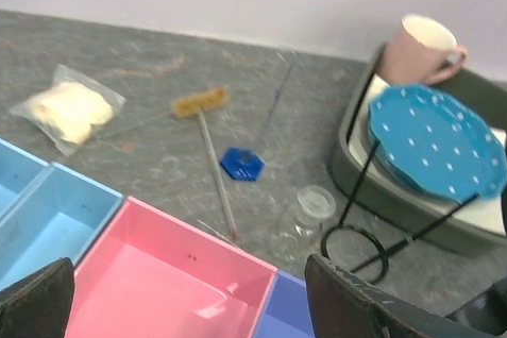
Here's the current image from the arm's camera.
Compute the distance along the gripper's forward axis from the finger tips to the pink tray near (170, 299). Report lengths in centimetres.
11.8 centimetres

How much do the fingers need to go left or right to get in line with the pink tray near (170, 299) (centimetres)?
2.1 centimetres to the left

